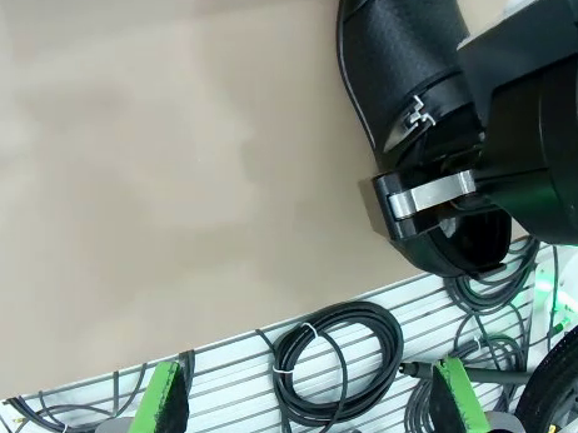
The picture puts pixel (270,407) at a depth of 54.4 centimeters.
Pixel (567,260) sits 63.6 centimeters from the camera.
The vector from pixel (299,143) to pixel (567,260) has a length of 55.7 centimeters.
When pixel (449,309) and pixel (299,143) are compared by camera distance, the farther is pixel (449,309).
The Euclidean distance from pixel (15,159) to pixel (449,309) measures 55.3 centimeters.
